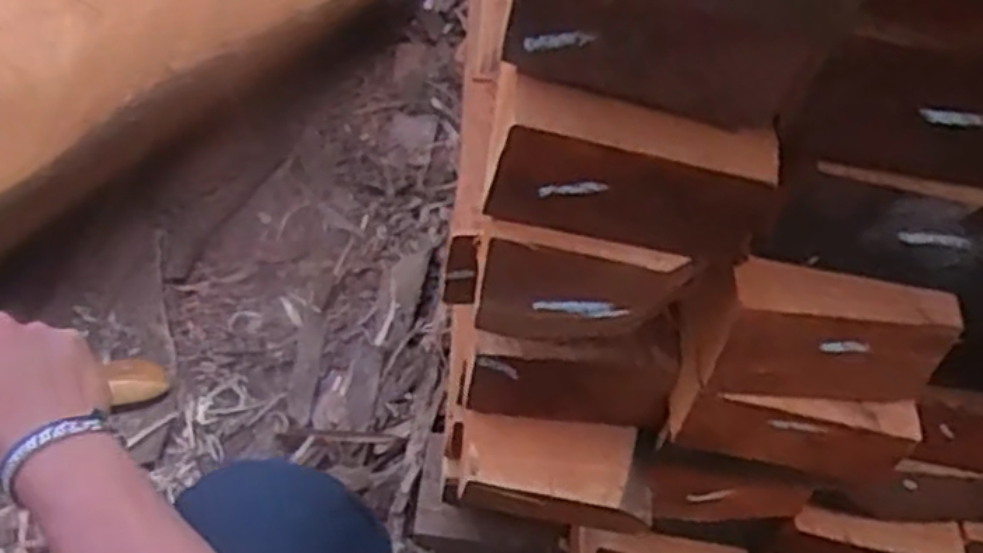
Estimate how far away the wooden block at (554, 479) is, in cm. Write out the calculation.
Edges: (456, 473), (651, 492)
Actual span ≈ 12.8 cm
Span in the image = √((651 - 456)² + (492 - 473)²) = 196 px
Focal length ≈ 970 px
Depth = focal length × actual span / span in the image = 970 × 12.8 / 196 = 63.3 cm
